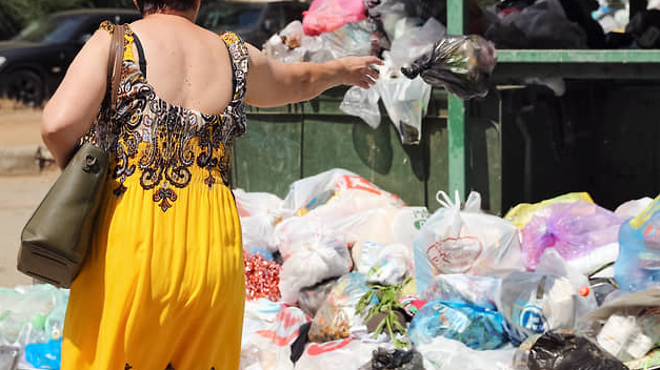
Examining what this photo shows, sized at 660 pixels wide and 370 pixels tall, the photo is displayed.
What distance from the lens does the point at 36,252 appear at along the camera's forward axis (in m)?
2.67

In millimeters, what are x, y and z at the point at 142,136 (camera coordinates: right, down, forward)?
(-427, -112, 2723)

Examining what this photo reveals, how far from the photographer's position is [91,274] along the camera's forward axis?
2.75m

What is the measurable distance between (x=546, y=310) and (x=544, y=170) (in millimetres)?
2268

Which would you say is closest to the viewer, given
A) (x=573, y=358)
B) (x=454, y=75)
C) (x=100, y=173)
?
(x=100, y=173)

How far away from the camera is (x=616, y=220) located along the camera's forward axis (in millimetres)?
5047

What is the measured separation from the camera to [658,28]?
6.80 meters

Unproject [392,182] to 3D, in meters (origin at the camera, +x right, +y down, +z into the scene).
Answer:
(0.32, -0.01, 6.16)

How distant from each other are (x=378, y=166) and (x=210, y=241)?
3.48 meters

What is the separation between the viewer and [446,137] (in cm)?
593

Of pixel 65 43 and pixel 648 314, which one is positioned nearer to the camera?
pixel 648 314

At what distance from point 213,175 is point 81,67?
15.5 inches

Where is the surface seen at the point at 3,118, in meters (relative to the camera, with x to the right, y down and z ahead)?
(-3.93, -0.81, 14.39)

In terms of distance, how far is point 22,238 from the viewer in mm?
2705

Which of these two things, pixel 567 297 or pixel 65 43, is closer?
pixel 567 297

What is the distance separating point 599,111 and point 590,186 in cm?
46

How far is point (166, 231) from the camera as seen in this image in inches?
107

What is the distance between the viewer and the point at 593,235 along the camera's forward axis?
4912 millimetres

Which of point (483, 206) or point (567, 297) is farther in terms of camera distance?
point (483, 206)

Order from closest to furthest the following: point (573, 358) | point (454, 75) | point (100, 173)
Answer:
1. point (100, 173)
2. point (573, 358)
3. point (454, 75)

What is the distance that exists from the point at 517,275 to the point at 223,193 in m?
1.93

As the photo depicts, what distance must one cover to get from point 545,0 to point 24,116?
951 cm

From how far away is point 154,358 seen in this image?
9.04 feet
